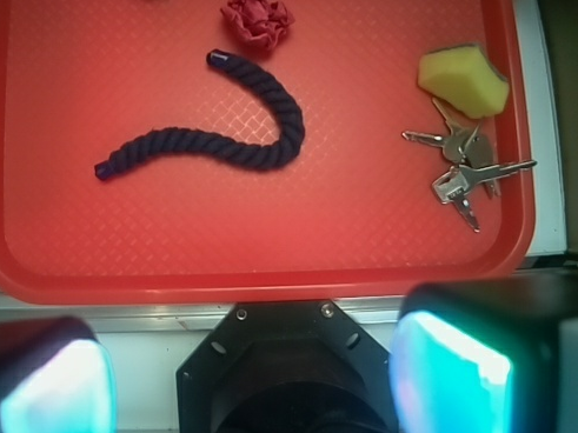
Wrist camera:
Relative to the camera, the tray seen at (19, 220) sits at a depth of 263 mm.
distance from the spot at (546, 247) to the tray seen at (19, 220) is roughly 405 mm
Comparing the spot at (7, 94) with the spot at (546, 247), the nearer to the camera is the spot at (7, 94).
